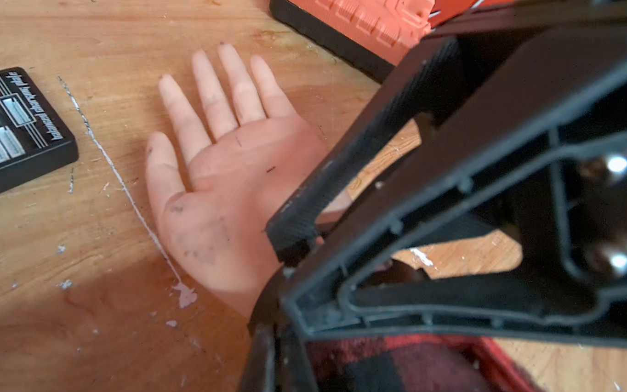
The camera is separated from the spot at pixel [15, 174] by 0.145 meters.
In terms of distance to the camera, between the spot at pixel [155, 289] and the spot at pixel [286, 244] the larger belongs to the spot at pixel [155, 289].
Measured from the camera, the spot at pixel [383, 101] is 0.105 meters away.
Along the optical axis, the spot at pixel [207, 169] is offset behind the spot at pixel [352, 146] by 0.071 meters.
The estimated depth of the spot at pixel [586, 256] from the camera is 0.080 meters.
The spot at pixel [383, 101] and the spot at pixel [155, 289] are 0.143 meters apart.
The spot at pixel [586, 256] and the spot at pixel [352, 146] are 0.061 meters apart.
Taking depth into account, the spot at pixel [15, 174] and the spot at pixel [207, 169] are 0.100 meters apart.
